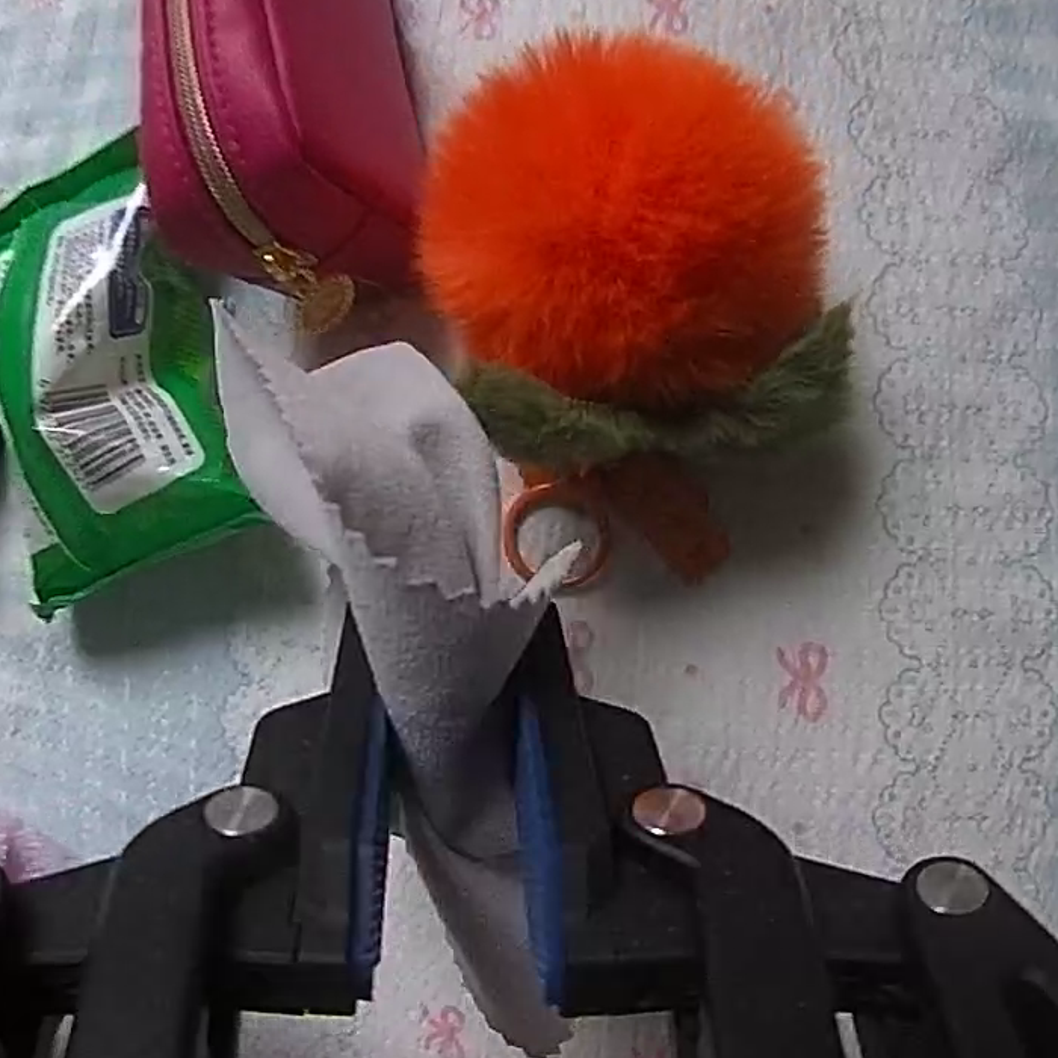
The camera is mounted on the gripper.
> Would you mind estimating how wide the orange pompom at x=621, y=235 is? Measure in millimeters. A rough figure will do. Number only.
69
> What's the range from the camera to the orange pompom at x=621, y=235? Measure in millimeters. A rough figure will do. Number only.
140
